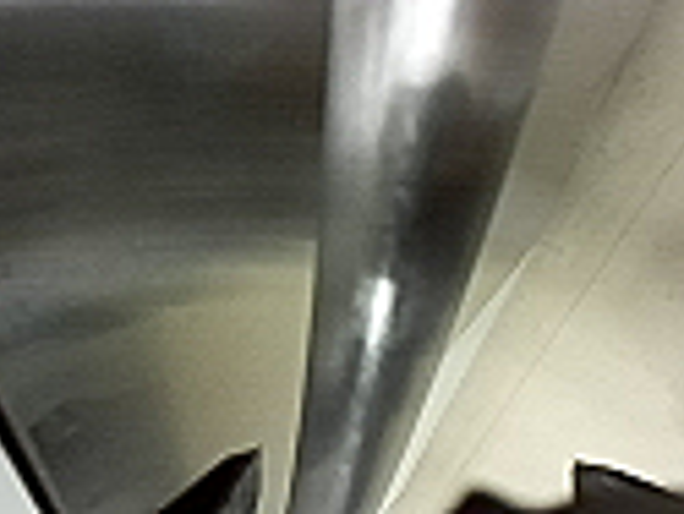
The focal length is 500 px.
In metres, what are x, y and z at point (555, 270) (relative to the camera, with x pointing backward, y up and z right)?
(-0.884, -0.024, 0.381)

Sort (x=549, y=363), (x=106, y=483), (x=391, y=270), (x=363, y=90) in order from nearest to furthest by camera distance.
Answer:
1. (x=363, y=90)
2. (x=391, y=270)
3. (x=106, y=483)
4. (x=549, y=363)

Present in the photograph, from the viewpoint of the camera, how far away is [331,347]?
4.68 inches

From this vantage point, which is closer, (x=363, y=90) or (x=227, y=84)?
(x=363, y=90)

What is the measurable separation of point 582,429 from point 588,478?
108.6 cm

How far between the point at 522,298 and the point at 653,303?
22.3cm

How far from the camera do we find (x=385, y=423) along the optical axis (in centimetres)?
13.9

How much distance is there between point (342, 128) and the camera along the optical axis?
0.087 meters

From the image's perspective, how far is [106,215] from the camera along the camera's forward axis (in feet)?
0.369

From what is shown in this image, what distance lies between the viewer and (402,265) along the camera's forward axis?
0.106 metres

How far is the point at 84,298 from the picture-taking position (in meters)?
0.119

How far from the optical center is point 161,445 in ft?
0.600

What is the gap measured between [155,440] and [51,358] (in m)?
0.070

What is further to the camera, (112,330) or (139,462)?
(139,462)

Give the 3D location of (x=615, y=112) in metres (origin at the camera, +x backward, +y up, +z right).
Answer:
(-0.712, 0.210, 0.394)

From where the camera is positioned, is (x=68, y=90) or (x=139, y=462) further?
(x=139, y=462)

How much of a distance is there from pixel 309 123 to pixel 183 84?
0.035 m

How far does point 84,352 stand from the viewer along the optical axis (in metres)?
0.128

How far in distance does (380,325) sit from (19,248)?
79 millimetres

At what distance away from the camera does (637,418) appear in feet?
2.965

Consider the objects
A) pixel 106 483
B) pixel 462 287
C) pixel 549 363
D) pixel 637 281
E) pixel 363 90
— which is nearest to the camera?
pixel 363 90

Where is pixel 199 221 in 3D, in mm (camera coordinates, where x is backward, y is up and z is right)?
(-131, 10, -38)

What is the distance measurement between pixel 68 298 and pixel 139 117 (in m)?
0.047
